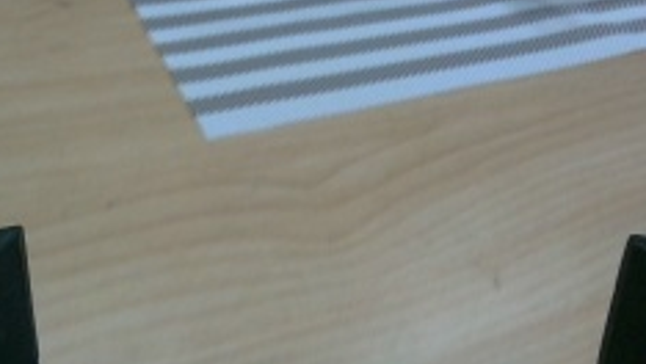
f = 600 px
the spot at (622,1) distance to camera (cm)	34.6
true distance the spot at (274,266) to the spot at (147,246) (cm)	3.9
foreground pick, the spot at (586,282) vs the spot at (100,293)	spot at (100,293)
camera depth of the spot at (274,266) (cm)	17.9
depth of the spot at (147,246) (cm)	17.9
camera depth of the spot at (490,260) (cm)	19.2
